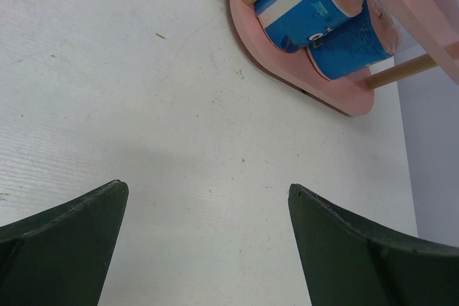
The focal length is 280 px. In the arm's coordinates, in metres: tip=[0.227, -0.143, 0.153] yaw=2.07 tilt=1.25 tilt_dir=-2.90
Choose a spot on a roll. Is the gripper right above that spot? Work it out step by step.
Roll: at (297, 20)
Where the gripper would land: (118, 207)
Error right in the picture: about 0.183 m
Error up in the picture: about 0.251 m
Picture right, in the arm's axes = (cos(yaw), sin(yaw)) = (cos(2.07), sin(2.07)) = (-0.479, 0.878)
Picture up, in the arm's axes = (-sin(yaw), cos(yaw)) = (-0.878, -0.479)
Move = error right * picture right + error up * picture up = 0.183 * (-0.479, 0.878) + 0.251 * (-0.878, -0.479) = (-0.308, 0.040) m
Goal = tip + move = (0.227, -0.143) + (-0.308, 0.040) = (-0.081, -0.103) m
Length of the move = sqrt((-0.308)^2 + 0.040^2) = 0.311 m
Lined up (within 0.02 m)? 0.311 >= 0.02, so no
